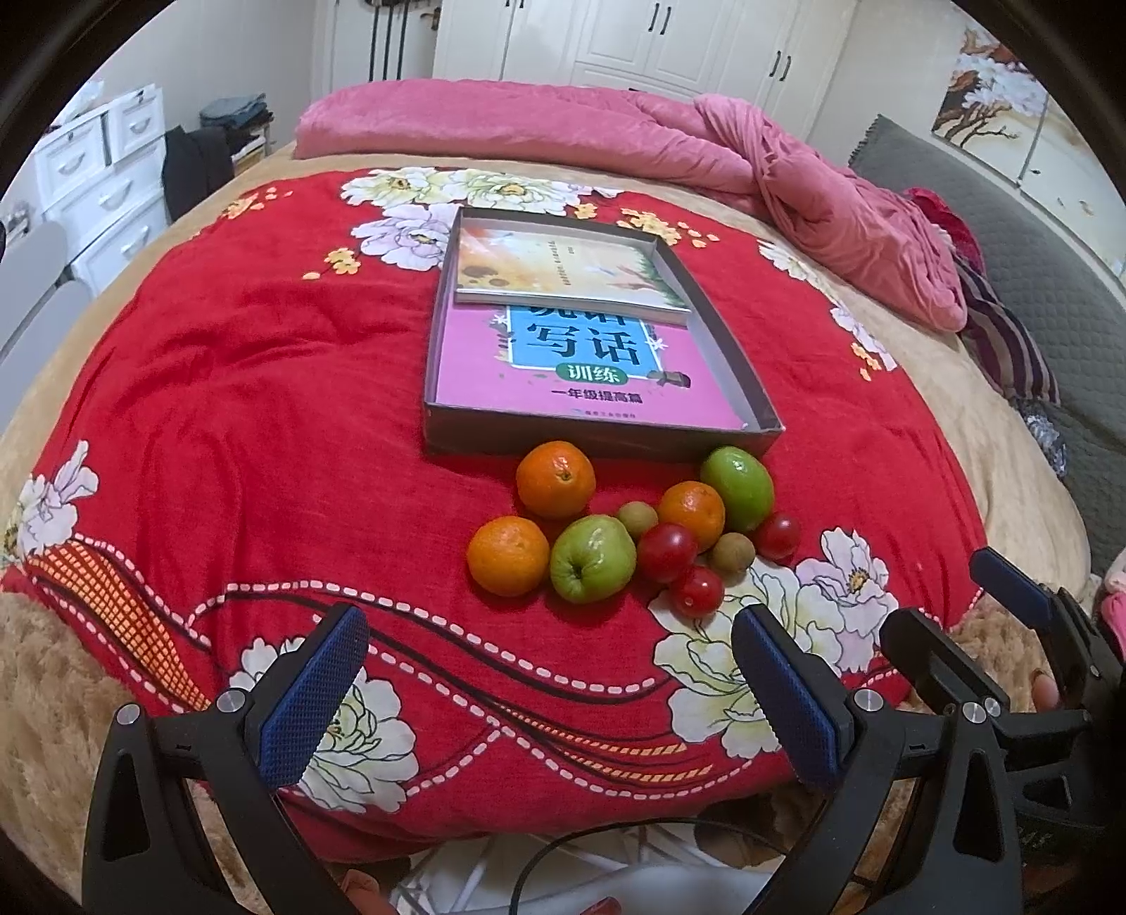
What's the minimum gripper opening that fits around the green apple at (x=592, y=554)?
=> roughly 0.044 m
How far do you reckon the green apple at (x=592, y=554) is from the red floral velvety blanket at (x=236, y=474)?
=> roughly 0.200 m
